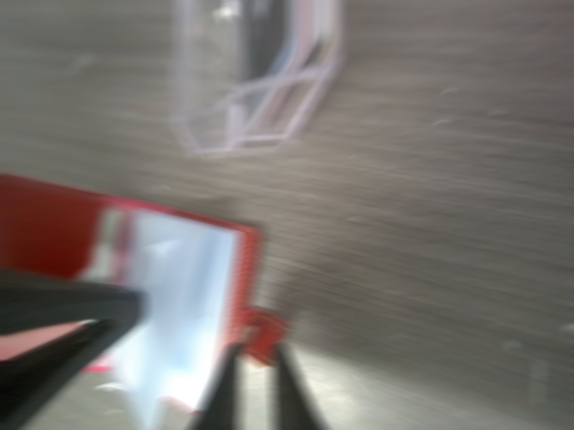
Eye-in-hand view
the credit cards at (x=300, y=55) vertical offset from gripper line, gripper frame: up 9.5 cm
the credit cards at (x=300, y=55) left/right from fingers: right 1.3 cm
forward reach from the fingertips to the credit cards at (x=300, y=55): 2.0 cm
